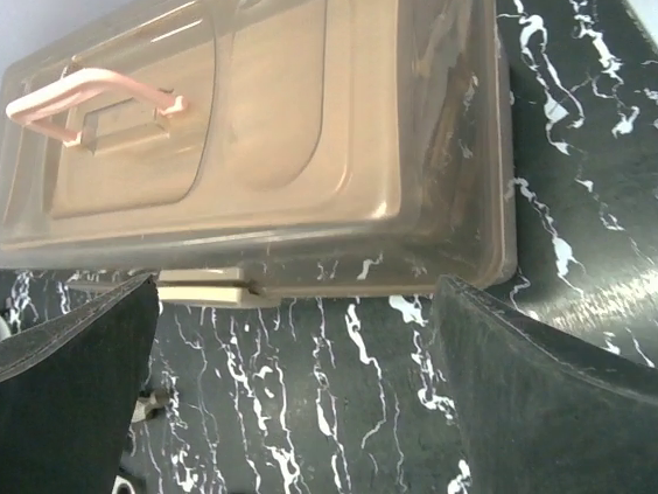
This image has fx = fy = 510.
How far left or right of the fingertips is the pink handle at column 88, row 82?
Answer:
left by 10.8 cm
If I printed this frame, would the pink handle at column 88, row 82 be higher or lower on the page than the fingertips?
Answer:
higher
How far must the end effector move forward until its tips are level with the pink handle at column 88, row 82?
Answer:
15.5 cm
